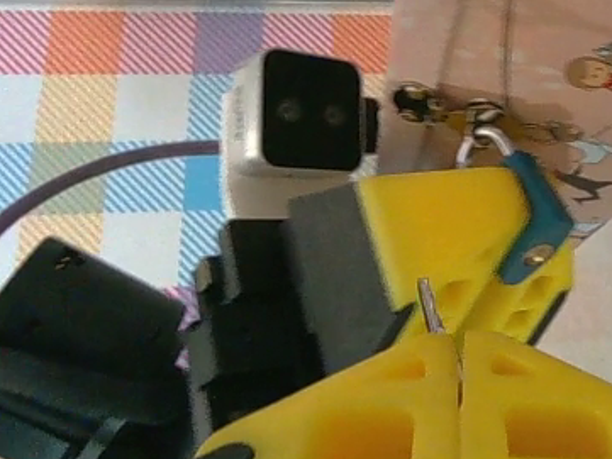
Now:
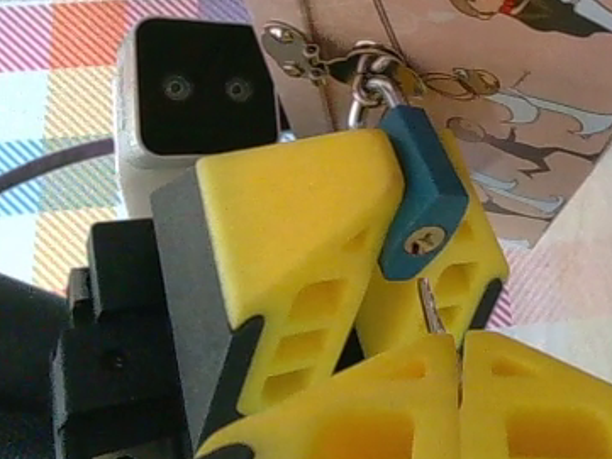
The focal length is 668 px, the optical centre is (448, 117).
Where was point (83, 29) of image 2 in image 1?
[80, 37]
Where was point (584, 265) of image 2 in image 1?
hidden
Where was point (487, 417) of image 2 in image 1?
on the gripper
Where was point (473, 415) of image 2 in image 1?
on the gripper
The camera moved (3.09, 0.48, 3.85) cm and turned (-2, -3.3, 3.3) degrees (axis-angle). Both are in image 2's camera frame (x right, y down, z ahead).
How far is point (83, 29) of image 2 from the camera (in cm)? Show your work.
In image 1: (80, 37)
Lens distortion: small
With the camera's turn undone = (80, 37) rotated by (2, 3.3, -3.3) degrees = (123, 36)
Parallax in x = 123 - 83 = 40 px
Pixels from centre = 123 - 448 = -325 px
Depth = (focal length · move right - pixels from centre · move ahead) / parallax = (668 · 3.09 - (-325) · 3.85) / 40 = (2064.12 - (-1251.25)) / 40 = 3315.37 / 40 = 82.9 cm
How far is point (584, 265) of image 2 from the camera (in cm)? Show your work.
In image 1: hidden, so can't triangulate
Depth ≈ 41.4 cm
